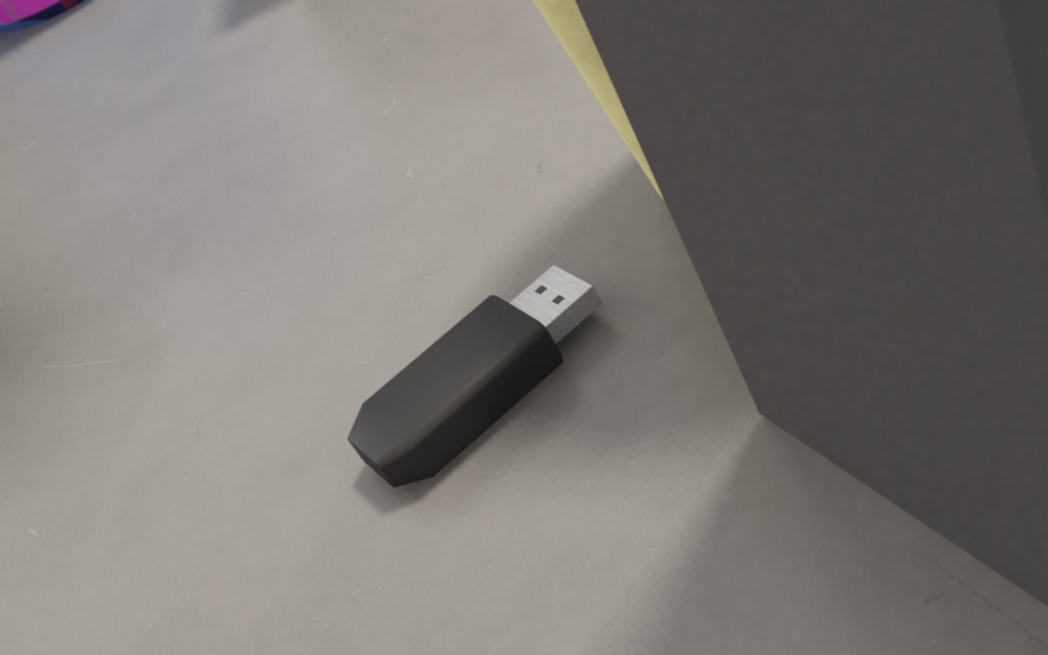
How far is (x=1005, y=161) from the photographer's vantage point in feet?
0.37

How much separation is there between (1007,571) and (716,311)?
52 mm

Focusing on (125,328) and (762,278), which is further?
(125,328)

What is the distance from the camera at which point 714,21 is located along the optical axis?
13.8 centimetres

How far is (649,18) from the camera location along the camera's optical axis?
0.491 ft

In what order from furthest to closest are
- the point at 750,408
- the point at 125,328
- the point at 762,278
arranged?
the point at 125,328, the point at 750,408, the point at 762,278

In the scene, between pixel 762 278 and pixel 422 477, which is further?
pixel 422 477

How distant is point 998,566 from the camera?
0.17 metres

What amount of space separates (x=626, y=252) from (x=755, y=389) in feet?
0.18

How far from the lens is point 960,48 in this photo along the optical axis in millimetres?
108

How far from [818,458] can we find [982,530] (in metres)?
0.03

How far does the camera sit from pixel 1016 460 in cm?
14.7

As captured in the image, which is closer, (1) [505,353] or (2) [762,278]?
(2) [762,278]

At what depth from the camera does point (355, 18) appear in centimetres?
37.6

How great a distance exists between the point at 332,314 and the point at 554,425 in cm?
6.9

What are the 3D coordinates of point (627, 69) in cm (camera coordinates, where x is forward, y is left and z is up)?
(16.4, -1.2, 3.1)

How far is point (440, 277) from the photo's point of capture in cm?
27.0

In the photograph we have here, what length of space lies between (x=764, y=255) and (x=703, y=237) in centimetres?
1.4

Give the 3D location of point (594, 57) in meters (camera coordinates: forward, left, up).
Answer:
(0.223, -0.011, 0.044)

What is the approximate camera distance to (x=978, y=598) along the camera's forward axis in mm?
171

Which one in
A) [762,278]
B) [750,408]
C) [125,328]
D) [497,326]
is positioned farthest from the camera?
[125,328]

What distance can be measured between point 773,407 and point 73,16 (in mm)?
355

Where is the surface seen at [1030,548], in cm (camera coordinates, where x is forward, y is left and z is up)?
(15.9, -5.8, -2.5)
